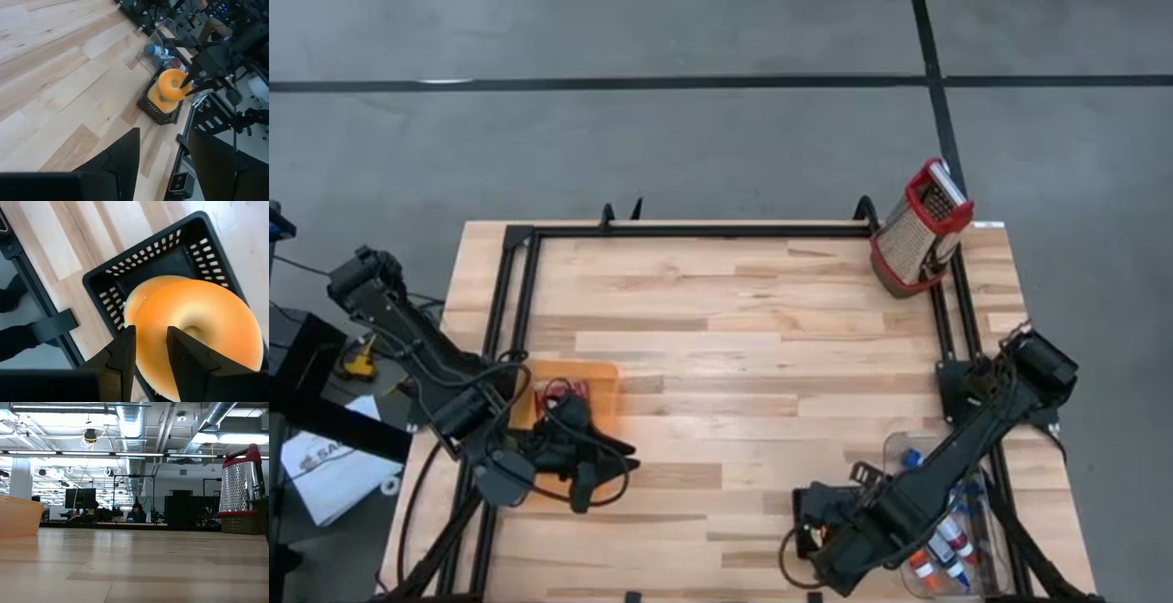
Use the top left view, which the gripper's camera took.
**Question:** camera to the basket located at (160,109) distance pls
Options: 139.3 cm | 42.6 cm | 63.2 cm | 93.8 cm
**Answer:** 42.6 cm

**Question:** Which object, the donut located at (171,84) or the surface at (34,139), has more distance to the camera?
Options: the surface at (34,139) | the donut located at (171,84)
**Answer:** the donut located at (171,84)

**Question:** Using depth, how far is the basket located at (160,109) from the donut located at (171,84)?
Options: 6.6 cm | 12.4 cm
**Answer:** 6.6 cm

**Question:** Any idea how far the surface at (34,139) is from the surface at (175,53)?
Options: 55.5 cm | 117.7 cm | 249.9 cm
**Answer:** 55.5 cm

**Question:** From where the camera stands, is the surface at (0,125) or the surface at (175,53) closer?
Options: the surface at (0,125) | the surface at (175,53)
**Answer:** the surface at (0,125)

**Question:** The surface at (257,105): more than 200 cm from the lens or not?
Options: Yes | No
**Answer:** Yes

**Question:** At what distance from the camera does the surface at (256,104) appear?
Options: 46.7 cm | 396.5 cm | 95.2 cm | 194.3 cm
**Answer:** 396.5 cm

